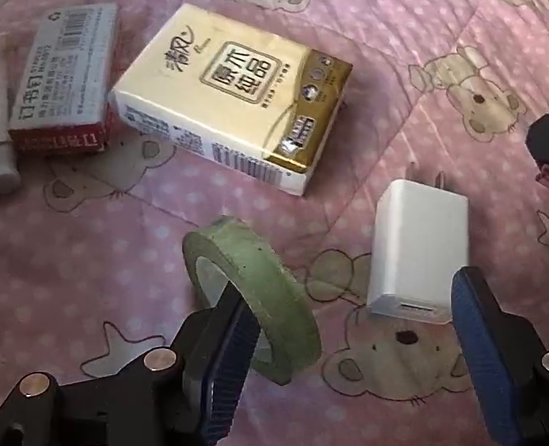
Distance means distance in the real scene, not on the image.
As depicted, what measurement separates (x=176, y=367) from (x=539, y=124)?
148 millimetres

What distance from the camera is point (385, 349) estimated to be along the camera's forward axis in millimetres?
138

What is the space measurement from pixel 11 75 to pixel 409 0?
0.21m

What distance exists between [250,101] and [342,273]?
0.07m

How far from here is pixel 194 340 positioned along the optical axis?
9.1 centimetres

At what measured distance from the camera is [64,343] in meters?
0.12

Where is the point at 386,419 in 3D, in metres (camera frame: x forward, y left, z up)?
(0.127, -0.032, -0.063)

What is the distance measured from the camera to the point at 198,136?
142 millimetres

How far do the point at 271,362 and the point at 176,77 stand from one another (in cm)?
9.6

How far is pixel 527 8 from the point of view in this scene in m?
0.24

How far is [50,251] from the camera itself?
136 mm

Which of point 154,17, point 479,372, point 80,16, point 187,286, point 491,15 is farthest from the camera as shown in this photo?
point 491,15

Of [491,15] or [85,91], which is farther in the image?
[491,15]

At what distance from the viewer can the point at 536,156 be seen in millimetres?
142

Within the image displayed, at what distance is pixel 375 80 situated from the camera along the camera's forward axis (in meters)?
0.19

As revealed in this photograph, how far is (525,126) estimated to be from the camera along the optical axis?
0.19 m

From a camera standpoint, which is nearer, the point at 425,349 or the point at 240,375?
the point at 240,375

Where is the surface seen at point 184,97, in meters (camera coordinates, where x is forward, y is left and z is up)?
(0.141, 0.031, 0.040)

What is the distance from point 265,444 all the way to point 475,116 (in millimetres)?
167

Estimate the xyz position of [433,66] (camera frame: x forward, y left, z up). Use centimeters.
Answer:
(20.1, -7.8, 7.7)

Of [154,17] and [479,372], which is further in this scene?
[154,17]

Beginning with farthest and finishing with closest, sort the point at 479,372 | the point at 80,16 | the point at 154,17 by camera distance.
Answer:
the point at 154,17 → the point at 80,16 → the point at 479,372

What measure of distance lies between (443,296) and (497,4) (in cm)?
21.7
